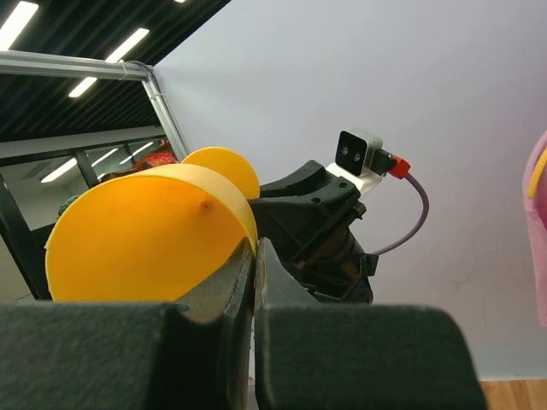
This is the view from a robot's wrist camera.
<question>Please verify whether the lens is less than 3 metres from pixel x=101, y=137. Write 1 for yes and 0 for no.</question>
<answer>0</answer>
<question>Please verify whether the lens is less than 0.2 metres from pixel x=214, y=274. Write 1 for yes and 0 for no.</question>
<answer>1</answer>
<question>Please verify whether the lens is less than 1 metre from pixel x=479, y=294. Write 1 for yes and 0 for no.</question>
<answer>1</answer>
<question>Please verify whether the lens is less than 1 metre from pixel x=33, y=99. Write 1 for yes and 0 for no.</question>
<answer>0</answer>
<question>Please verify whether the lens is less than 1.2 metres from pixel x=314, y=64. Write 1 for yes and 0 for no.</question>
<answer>1</answer>
